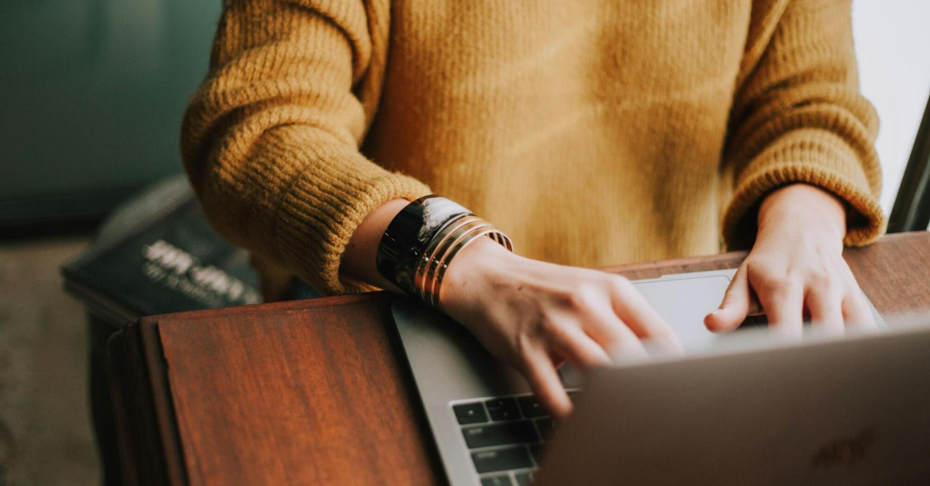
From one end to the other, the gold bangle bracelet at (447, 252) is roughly 6.2 cm.
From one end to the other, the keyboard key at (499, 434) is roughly 3.8 cm.
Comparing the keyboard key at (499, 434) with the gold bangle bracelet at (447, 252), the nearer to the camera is the keyboard key.
